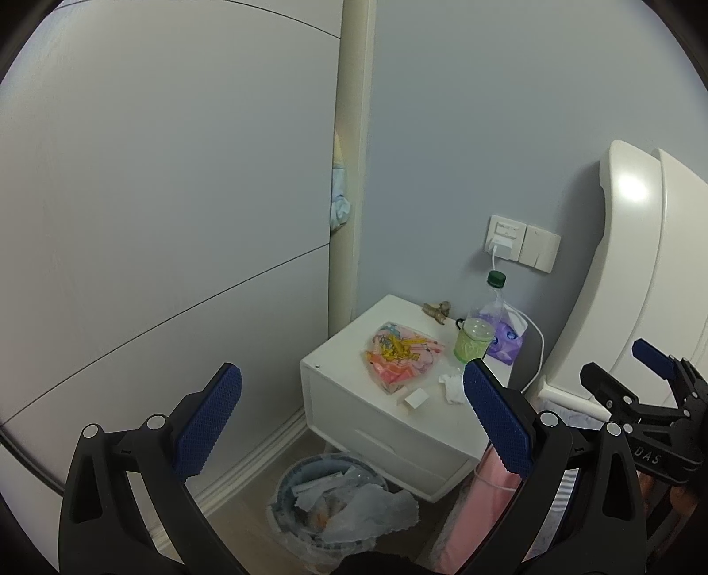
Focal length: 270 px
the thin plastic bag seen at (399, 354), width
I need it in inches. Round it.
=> 4 inches
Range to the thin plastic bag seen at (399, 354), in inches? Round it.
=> 19 inches
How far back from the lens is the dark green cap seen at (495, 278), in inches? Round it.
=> 16 inches
